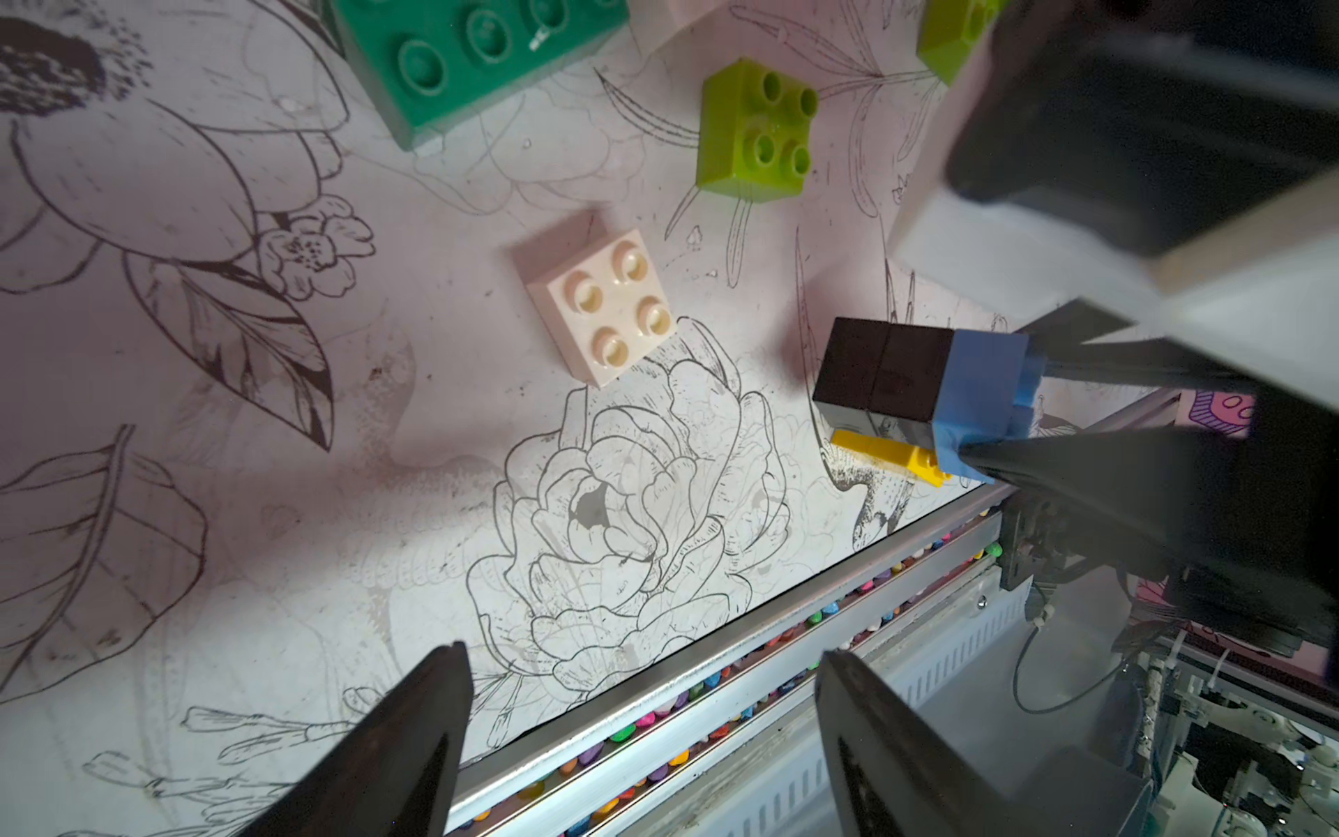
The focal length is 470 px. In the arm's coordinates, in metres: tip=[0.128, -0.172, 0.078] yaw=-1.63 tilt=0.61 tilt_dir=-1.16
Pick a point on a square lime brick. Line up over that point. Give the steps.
Square lime brick: pixel (760, 106)
Where the gripper would land: (534, 535)
Error right in the picture ~ 0.068 m
Error up in the picture ~ 0.124 m
Picture right, in the arm's axes = (cos(yaw), sin(yaw)) = (cos(-1.63), sin(-1.63)) = (-0.059, -0.998)
Picture up, in the arm's axes = (-sin(yaw), cos(yaw)) = (0.998, -0.059)
Move = error right * picture right + error up * picture up = 0.068 * (-0.059, -0.998) + 0.124 * (0.998, -0.059) = (0.120, -0.075) m
Target = tip + move = (0.128, -0.172) + (0.120, -0.075) = (0.248, -0.247) m
Distance to move = sqrt(0.120**2 + (-0.075)**2) = 0.142 m
Already lined up (within 0.02 m)? 0.142 >= 0.02, so no
